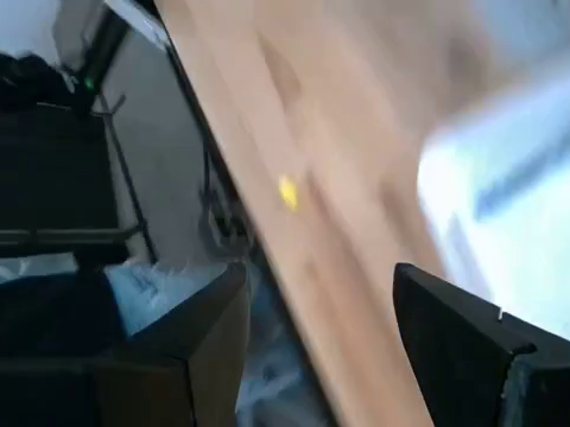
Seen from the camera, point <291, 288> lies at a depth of 385 millimeters.
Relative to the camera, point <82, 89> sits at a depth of 706 millimeters.
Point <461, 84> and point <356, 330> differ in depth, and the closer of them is point <461, 84>.
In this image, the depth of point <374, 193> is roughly 325 millimeters.
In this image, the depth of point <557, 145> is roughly 227 millimeters.
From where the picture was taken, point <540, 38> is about 242 millimeters away.
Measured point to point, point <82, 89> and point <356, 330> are 658 millimeters apart.
